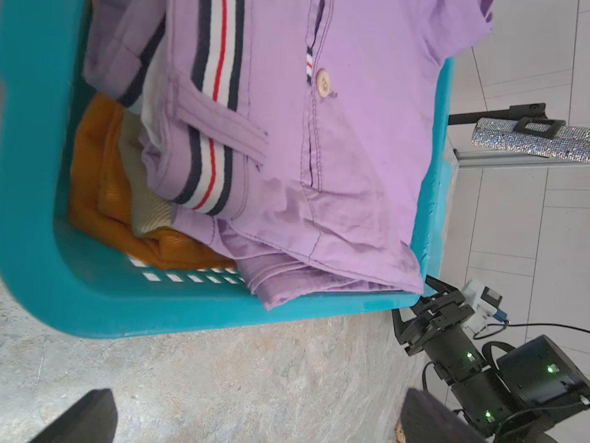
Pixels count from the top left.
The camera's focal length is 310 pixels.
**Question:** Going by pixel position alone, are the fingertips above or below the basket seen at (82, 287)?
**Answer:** Below

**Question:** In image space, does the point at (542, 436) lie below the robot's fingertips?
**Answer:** Yes

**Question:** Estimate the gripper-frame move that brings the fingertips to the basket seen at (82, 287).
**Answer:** 0.051 m to the left / 0.032 m up / 0.006 m forward

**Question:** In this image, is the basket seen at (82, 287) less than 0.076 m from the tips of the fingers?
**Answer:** Yes

